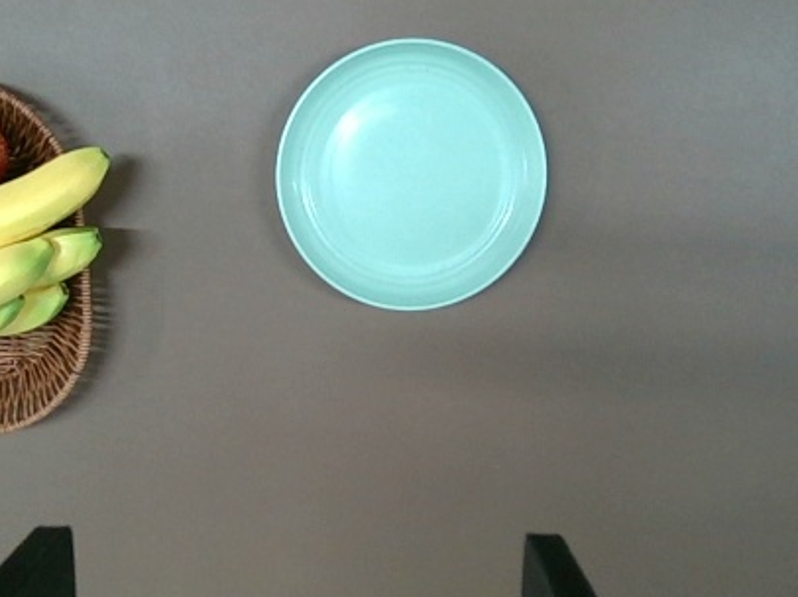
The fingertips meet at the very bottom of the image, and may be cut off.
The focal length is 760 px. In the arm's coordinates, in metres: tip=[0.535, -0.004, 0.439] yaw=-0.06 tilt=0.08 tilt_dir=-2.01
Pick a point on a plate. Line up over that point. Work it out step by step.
Plate: at (409, 154)
Where the gripper would land: (352, 278)
Error right in the picture ~ 0.045 m
Error up in the picture ~ 0.094 m
Picture right, in the arm's axes = (cos(yaw), sin(yaw)) = (cos(-0.06), sin(-0.06)) = (0.998, -0.060)
Picture up, in the arm's axes = (-sin(yaw), cos(yaw)) = (0.060, 0.998)
Move = error right * picture right + error up * picture up = 0.045 * (0.998, -0.060) + 0.094 * (0.060, 0.998) = (0.051, 0.091) m
Goal = tip + move = (0.535, -0.004) + (0.051, 0.091) = (0.586, 0.087) m
Length of the move = sqrt(0.051**2 + 0.091**2) = 0.104 m
Lined up before the move (within 0.02 m)? 0.104 >= 0.02, so no
